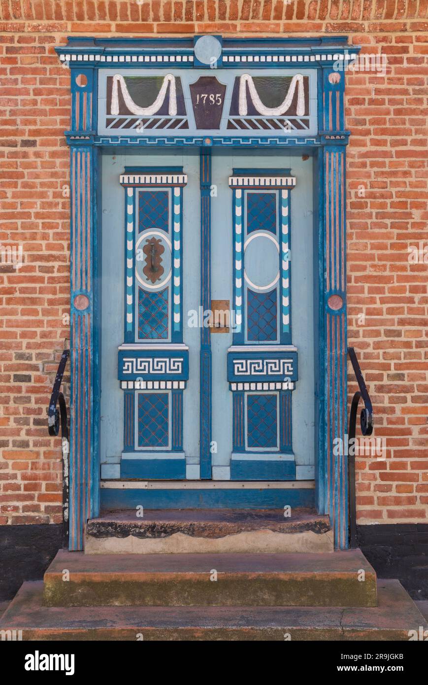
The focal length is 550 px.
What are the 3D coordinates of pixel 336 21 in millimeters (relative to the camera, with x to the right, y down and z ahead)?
(870, -2286, 3936)

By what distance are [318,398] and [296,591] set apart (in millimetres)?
1286

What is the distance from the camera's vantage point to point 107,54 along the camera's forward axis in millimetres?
3896

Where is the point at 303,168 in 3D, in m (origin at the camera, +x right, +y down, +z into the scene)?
(0.67, -1.31, 4.14)

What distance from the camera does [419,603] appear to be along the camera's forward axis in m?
3.82

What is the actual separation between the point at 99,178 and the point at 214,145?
2.87ft

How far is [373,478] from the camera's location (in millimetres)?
3930

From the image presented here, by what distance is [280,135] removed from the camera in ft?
12.9

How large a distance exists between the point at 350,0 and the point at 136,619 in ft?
14.2

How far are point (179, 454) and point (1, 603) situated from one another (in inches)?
62.3

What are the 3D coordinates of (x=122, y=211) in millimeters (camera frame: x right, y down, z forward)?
(-680, -975, 4121)

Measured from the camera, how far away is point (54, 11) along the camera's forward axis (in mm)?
3891

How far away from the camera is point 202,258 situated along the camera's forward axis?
13.4 ft

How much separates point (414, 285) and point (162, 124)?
2.13 metres

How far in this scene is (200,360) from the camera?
4.10 m

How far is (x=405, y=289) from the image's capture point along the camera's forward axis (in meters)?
3.96

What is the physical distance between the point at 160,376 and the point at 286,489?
1247 millimetres

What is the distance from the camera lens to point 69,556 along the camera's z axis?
147 inches
